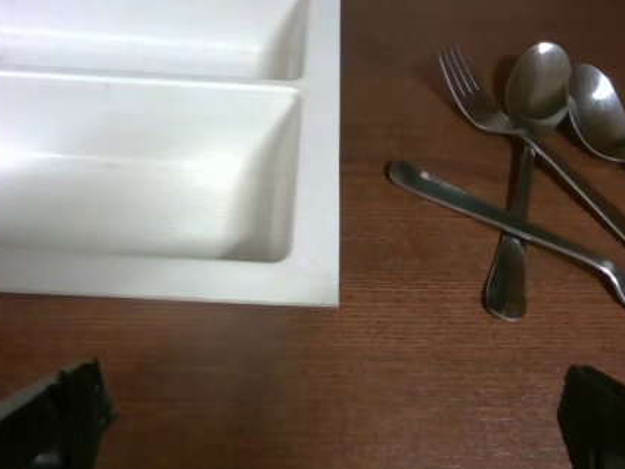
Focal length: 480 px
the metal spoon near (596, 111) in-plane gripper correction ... right: 157 millimeters, up: 8 millimeters
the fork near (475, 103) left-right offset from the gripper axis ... right: 91 millimeters
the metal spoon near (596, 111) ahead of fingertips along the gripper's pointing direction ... 211 millimeters
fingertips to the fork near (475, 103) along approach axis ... 232 millimeters
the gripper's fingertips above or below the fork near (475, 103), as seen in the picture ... below
